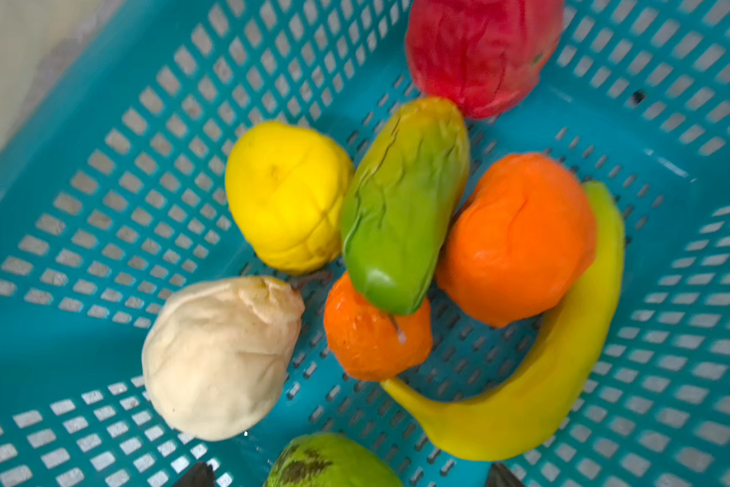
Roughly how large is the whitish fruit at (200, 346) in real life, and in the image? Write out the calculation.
Physical span ≈ 6.7 cm
Edge pixels: (149, 331), (286, 373)
Apparent span = sqrt((286 - 149)^2 + (373 - 331)^2) = 143 px
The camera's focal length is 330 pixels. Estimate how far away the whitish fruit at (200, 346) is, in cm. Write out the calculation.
Depth = focal length * physical span / apparent span = 330 * 6.7 / 143 = 15.5 cm
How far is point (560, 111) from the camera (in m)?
0.194
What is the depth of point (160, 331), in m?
0.153
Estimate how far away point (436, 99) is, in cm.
17.0
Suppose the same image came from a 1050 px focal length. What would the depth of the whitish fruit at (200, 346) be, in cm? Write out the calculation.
Depth = focal length * physical span / apparent span = 1050 * 6.7 / 143 = 49.2 cm
